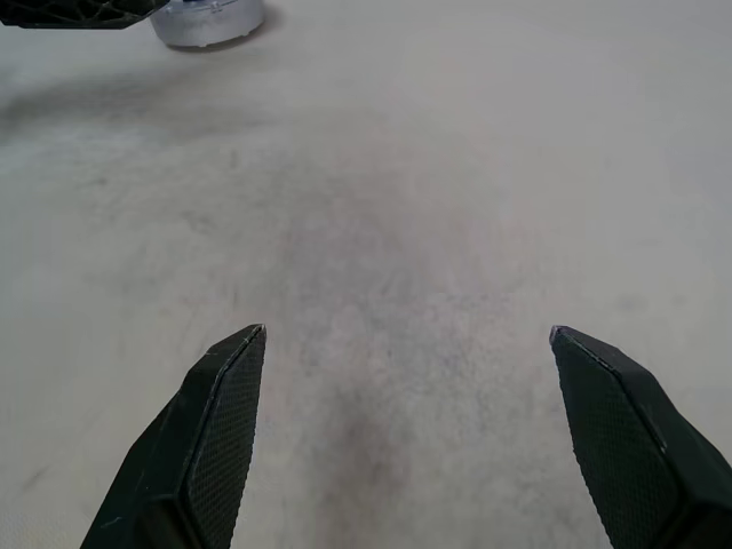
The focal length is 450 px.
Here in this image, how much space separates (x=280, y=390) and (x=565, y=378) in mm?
85

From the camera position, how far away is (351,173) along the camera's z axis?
217mm

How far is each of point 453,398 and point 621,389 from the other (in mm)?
66

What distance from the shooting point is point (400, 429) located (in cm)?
13.2

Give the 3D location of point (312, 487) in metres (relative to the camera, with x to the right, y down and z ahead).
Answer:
(-0.013, 0.058, 0.122)

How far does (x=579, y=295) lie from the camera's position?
159mm

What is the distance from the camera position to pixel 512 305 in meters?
0.16

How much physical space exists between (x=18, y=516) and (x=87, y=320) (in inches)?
2.65

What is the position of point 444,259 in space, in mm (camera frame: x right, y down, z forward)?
(32, -6, 176)

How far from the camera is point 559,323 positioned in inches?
5.99

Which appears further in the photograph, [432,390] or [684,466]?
[432,390]

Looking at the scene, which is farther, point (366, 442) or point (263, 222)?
point (263, 222)

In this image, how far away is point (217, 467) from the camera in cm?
7.2

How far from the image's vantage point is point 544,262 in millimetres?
170

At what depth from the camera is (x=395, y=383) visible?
0.466 feet

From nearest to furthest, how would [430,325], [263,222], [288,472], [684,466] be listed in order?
1. [684,466]
2. [288,472]
3. [430,325]
4. [263,222]

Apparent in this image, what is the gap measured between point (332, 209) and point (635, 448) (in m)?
0.15
